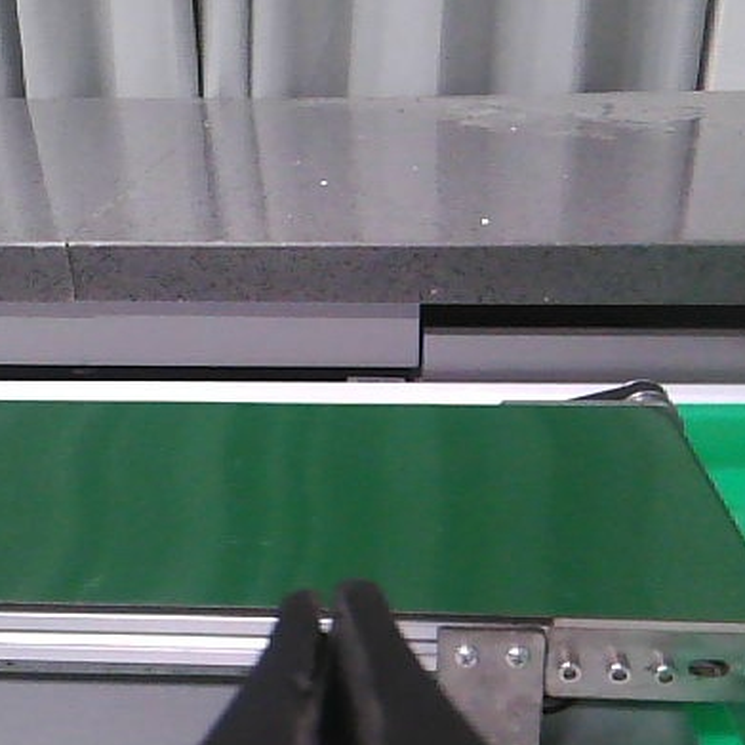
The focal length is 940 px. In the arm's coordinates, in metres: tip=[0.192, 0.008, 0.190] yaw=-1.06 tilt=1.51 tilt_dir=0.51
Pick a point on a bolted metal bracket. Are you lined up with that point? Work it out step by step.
Bolted metal bracket: at (490, 667)
Where the gripper would land if it went straight down: below the image
Offset right in the image ≈ 0.048 m
Offset up in the image ≈ 0.143 m
Image right, in the arm's axes = (cos(yaw), sin(yaw)) = (cos(-1.06), sin(-1.06)) = (0.489, -0.872)
Image up, in the arm's axes = (-sin(yaw), cos(yaw)) = (0.872, 0.489)
Move = offset right · image right + offset up · image up = 0.048 · (0.489, -0.872) + 0.143 · (0.872, 0.489) = (0.148, 0.028) m
New position = tip + move = (0.192, 0.008) + (0.148, 0.028) = (0.340, 0.036) m
Distance to move = √(0.148² + 0.028²) = 0.151 m
Lined up (within 0.02 m)? 0.151 ≥ 0.02, so no
